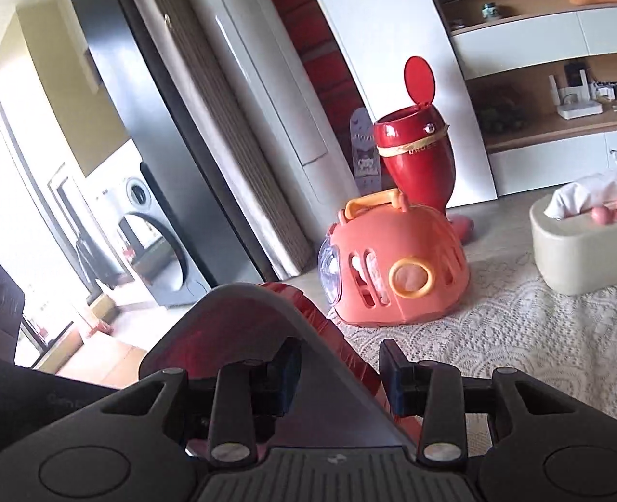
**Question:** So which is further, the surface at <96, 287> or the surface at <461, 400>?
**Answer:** surface at <96, 287>

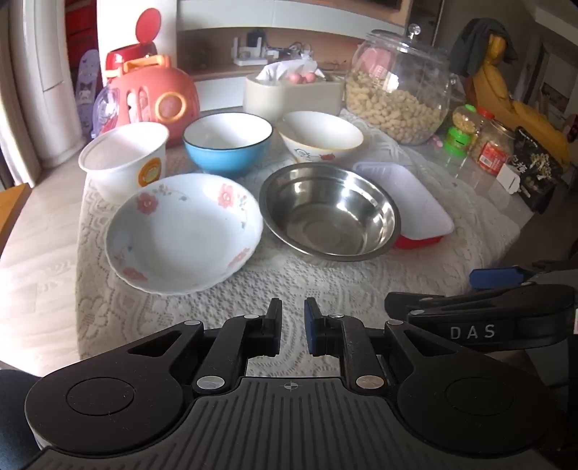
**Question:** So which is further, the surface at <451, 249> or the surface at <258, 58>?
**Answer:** surface at <258, 58>

